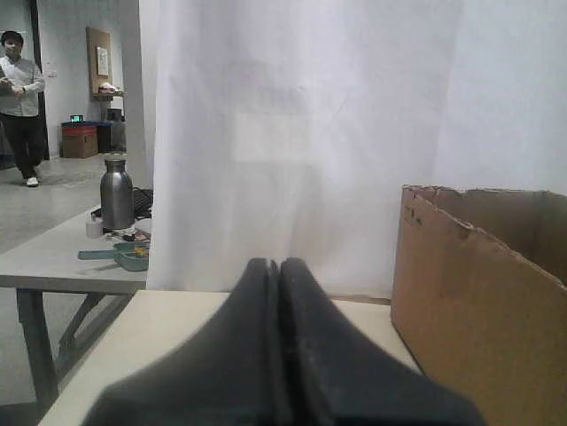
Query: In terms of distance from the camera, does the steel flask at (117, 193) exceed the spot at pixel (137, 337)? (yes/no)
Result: Yes
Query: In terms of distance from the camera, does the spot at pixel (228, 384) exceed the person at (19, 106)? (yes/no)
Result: No
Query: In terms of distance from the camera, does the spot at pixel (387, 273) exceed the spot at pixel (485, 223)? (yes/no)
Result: Yes
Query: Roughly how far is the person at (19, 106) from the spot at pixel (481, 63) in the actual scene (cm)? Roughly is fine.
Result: That's roughly 458 cm.
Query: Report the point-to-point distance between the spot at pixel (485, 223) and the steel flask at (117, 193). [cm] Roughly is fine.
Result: approx 84 cm
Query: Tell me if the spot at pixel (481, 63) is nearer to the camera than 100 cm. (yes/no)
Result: Yes
